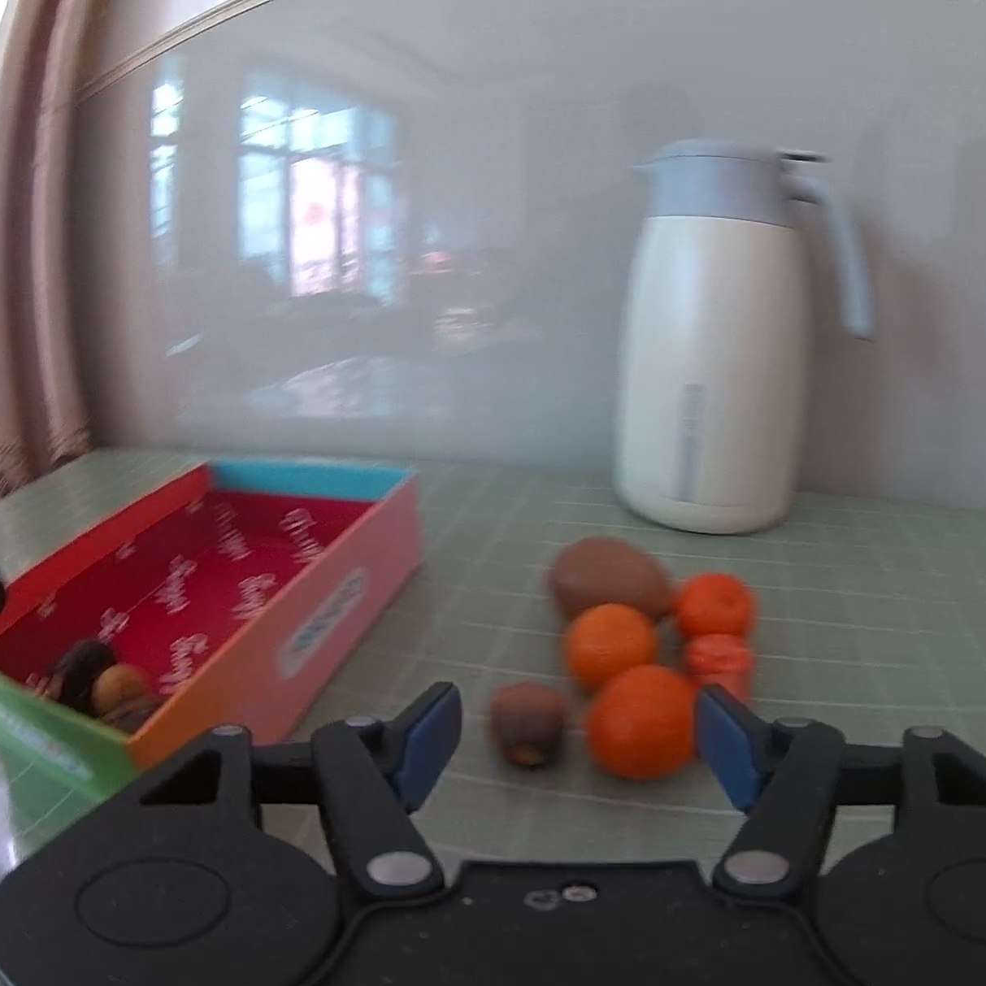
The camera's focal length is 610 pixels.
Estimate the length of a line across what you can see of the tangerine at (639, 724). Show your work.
Real size ≈ 4.0 cm
Edges: (639, 667), (640, 780)
Size in the image = sqrt((640 - 639)^2 + (780 - 667)^2) = 113 px
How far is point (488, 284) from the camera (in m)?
0.487
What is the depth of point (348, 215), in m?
0.479
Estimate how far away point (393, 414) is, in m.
0.555
